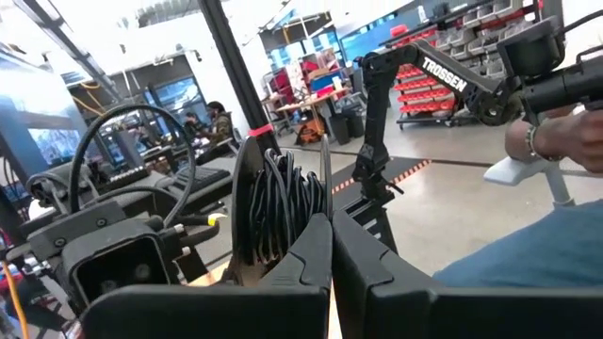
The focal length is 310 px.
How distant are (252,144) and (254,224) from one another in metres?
0.036

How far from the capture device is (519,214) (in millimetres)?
1826

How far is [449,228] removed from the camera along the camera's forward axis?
1950 mm

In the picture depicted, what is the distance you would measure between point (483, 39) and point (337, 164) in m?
2.126

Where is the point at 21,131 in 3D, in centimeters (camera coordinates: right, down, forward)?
(-78.6, -11.5, 84.0)

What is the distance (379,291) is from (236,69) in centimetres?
66.1

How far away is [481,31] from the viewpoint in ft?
10.092

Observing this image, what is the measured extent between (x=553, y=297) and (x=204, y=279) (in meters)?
0.883

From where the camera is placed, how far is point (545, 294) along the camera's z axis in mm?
35

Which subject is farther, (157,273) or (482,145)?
(482,145)

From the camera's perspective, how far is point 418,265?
174.3 centimetres

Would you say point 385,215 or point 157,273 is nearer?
point 157,273

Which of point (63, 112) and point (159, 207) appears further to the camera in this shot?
point (63, 112)

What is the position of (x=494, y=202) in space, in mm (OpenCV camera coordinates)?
(1277, 203, 2035)

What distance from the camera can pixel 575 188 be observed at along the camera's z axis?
6.042 feet

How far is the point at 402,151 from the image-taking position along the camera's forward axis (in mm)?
3605

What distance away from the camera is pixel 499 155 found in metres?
2.583

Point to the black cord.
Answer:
(284, 192)
